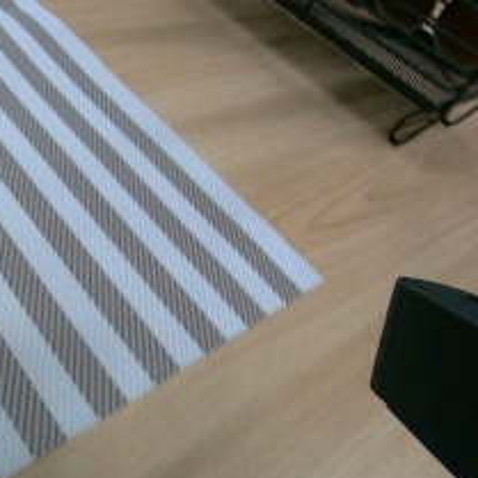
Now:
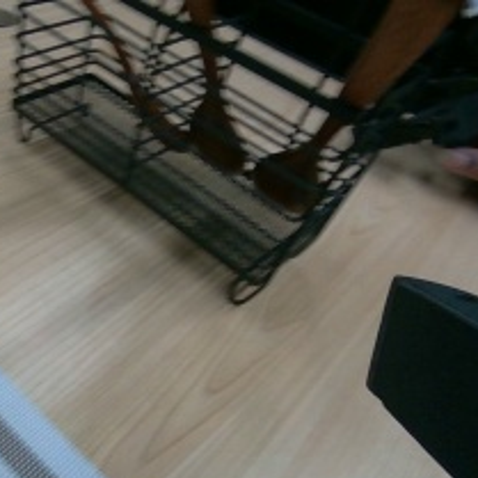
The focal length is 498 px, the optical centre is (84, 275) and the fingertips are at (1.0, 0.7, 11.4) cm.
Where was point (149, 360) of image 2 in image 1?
[313, 163]
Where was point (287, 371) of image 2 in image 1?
[445, 204]
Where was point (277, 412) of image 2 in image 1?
[435, 230]
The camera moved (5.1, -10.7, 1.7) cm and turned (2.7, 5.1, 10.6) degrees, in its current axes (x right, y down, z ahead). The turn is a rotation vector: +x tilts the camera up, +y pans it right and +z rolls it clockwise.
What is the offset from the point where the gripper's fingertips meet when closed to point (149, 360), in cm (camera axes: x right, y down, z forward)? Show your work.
Same point in image 1: (313, 163)
Lens distortion: small
Corrected for the turn = (313, 163) rotated by (-2.7, -5.1, -10.6) degrees = (238, 156)
Parallax in y = 156 − 360 = -204 px
Pixels from centre = 156 − 275 = -119 px
Depth = (focal length × move down − pixels from centre × move ahead) ÷ parallax = (498 × (-10.7) − (-119) × 1.7) ÷ (-204) = (-5328.6 − (-202.3)) ÷ (-204) = -5126.3 ÷ (-204) = 25.1 cm
Right of the camera = (x − centre x) × depth ÷ focal length = (149 − 84) × 25.1 ÷ 498 = 3.3 cm
Down from the camera = (y − centre y) × depth ÷ focal length = (360 − 275) × 25.1 ÷ 498 = 4.3 cm
From the fingertips = (right, down, depth) − fingertips = (3.3, 4.3, 25.1) − (1.0, 0.7, 11.4) = (2.3, 3.6, 13.7) cm
Is that point where the fingertips would close? no
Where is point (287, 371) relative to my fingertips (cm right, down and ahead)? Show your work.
Same point in image 1: (445, 204)
Lens distortion: small
Corrected for the turn = (445, 204) rotated by (-2.7, -5.1, -10.6) degrees = (363, 174)
Parallax in y = 174 − 371 = -197 px
Pixels from centre = 174 − 275 = -101 px
Depth = (focal length × move down − pixels from centre × move ahead) ÷ parallax = (498 × (-10.7) − (-101) × 1.7) ÷ (-197) = (-5328.6 − (-171.7)) ÷ (-197) = -5156.9 ÷ (-197) = 26.2 cm
Right of the camera = (x − centre x) × depth ÷ focal length = (287 − 84) × 26.2 ÷ 498 = 10.7 cm
Down from the camera = (y − centre y) × depth ÷ focal length = (371 − 275) × 26.2 ÷ 498 = 5.1 cm
From the fingertips = (right, down, depth) − fingertips = (10.7, 5.1, 26.2) − (1.0, 0.7, 11.4) = (9.7, 4.4, 14.8) cm
Is that point where the fingertips would close? no
